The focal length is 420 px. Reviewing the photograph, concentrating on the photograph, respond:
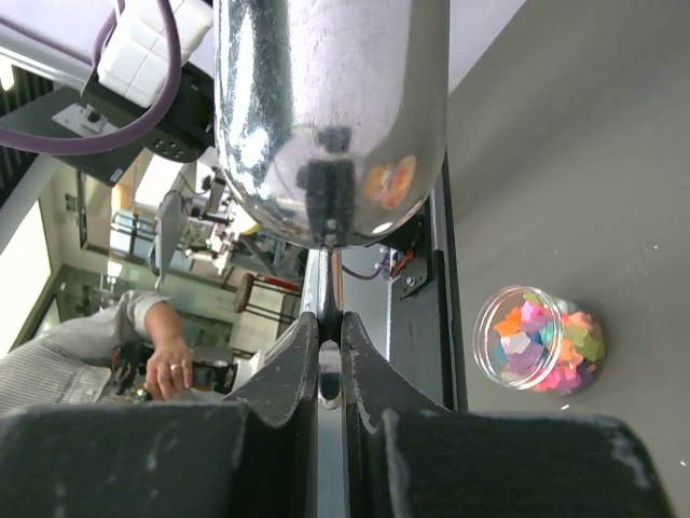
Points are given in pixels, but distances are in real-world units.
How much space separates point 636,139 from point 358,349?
374 mm

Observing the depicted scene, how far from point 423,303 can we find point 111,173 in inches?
26.79

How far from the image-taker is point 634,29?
39.5 cm

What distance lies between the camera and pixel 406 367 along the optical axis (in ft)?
1.90

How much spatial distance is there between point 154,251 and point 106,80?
0.60 meters

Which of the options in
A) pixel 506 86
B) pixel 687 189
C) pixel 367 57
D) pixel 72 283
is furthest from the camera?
pixel 72 283

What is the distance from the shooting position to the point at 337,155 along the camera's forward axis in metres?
0.10

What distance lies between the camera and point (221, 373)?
124.2 centimetres

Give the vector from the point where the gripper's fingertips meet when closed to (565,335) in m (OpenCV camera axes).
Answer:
(0.173, 0.035, 0.173)

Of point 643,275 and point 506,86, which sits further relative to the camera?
point 506,86

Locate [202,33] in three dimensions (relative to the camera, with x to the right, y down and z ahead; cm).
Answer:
(-10.8, -17.3, 31.6)

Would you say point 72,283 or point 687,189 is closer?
point 687,189

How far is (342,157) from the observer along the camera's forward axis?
0.323 feet

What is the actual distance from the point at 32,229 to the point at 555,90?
5.11 m

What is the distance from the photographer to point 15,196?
4.01 m

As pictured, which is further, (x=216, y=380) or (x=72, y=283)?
(x=72, y=283)

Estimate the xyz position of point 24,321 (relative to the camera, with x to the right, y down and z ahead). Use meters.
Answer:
(-3.288, 0.599, 4.279)

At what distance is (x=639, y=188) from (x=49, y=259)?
5.33m

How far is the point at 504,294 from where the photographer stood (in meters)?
0.37

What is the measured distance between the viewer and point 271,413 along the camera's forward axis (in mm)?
66

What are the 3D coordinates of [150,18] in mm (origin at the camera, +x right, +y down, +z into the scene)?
(-149, -186, 319)

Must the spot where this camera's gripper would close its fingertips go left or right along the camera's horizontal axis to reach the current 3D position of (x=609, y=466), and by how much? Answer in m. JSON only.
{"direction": "right", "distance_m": 0.023}

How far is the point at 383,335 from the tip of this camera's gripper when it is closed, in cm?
53.7

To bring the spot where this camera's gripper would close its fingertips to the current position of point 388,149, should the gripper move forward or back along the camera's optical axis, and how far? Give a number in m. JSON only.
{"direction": "back", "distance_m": 0.048}

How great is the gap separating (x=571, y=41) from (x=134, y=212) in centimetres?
465.4

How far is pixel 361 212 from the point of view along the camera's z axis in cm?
10.6

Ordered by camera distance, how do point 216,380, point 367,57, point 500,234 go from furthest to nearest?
point 216,380 → point 500,234 → point 367,57
